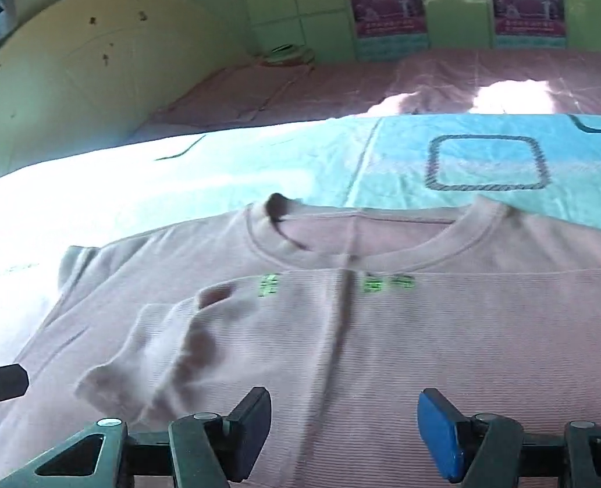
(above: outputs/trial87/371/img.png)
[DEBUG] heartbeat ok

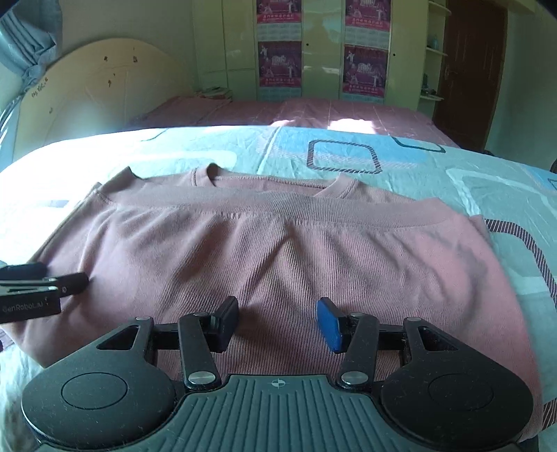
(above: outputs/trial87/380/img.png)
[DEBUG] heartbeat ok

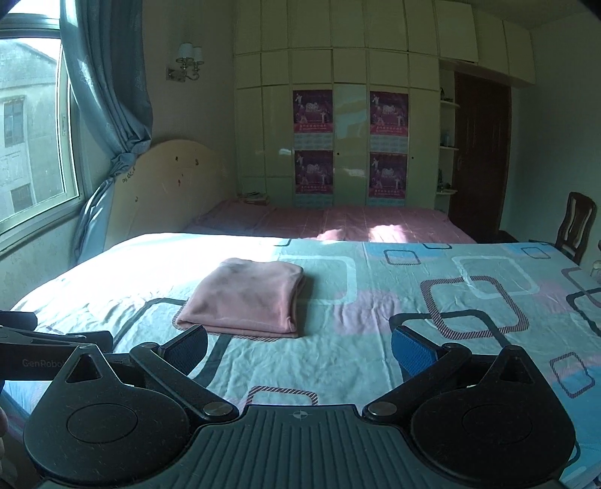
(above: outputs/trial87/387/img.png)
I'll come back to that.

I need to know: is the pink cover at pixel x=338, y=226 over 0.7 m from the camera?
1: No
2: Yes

2: Yes

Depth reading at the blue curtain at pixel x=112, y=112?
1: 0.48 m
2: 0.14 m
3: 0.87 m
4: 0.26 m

3: 0.87 m

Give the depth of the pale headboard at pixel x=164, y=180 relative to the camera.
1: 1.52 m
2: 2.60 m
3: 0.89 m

1: 1.52 m

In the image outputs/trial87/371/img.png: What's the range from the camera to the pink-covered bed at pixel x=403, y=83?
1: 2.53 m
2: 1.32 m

2: 1.32 m

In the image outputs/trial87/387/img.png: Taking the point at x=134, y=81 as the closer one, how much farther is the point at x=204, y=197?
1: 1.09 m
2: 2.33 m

1: 1.09 m

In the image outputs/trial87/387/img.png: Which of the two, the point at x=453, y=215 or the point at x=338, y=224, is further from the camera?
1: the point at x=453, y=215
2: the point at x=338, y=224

1: the point at x=453, y=215

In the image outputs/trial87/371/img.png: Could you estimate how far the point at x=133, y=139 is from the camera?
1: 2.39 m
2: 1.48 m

2: 1.48 m

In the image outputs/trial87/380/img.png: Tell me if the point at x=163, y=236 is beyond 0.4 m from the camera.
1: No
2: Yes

1: No

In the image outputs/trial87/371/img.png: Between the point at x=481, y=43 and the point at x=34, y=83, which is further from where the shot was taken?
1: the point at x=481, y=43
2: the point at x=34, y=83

1: the point at x=481, y=43

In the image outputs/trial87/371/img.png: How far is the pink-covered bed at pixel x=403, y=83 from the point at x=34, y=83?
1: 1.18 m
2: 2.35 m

1: 1.18 m

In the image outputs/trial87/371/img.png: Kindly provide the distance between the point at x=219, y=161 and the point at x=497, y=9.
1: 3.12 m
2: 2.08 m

2: 2.08 m

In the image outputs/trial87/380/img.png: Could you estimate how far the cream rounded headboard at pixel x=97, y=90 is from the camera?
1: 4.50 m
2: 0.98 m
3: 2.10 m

2: 0.98 m

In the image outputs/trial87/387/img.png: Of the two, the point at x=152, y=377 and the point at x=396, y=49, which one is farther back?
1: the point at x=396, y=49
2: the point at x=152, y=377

1: the point at x=396, y=49

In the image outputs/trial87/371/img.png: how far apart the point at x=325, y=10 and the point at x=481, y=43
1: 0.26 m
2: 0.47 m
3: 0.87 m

3: 0.87 m

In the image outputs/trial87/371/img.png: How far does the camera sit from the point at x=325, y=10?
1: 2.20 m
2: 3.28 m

1: 2.20 m

